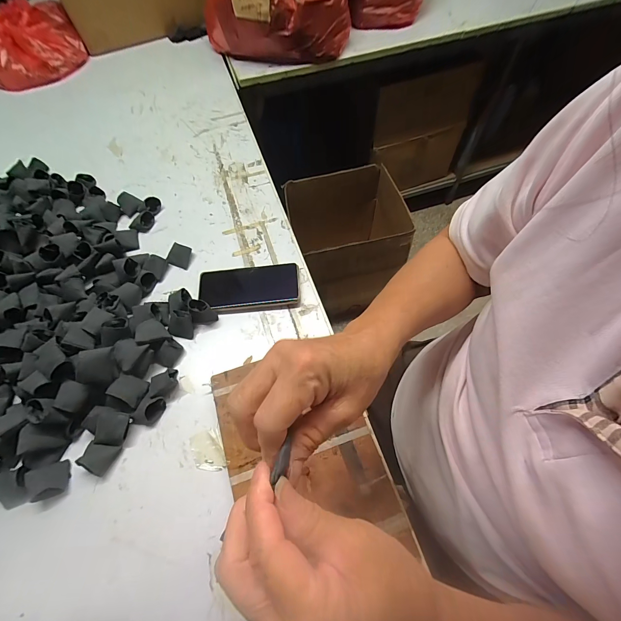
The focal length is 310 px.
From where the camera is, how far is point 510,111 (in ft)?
4.115

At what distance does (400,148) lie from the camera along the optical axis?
3.821 feet

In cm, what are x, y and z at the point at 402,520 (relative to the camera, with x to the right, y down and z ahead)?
(10.2, 23.5, 34.7)

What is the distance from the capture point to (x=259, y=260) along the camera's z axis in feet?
1.762

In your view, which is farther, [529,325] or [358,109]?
[358,109]

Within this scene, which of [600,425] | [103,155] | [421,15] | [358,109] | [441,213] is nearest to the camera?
[600,425]

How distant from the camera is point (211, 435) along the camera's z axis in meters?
0.406

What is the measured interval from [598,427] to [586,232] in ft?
0.375

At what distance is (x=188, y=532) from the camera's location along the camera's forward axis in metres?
0.358

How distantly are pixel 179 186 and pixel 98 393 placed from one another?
1.390ft

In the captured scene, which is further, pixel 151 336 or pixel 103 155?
pixel 103 155

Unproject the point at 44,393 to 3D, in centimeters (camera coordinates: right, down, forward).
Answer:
(-34.2, 10.7, 40.1)

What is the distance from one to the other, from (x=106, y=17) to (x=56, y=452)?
1.184m

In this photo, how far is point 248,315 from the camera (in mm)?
486

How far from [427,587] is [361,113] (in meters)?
1.242

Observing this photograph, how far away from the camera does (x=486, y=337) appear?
0.274 meters

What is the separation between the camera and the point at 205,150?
679mm

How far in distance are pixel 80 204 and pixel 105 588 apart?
0.612 m

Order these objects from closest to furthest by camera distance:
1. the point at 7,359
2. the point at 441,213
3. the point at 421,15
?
the point at 7,359 < the point at 421,15 < the point at 441,213

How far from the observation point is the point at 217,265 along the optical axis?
1.745ft

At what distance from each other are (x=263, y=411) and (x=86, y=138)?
0.856 m

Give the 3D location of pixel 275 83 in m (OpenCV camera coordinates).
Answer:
(-0.094, -0.594, 0.817)
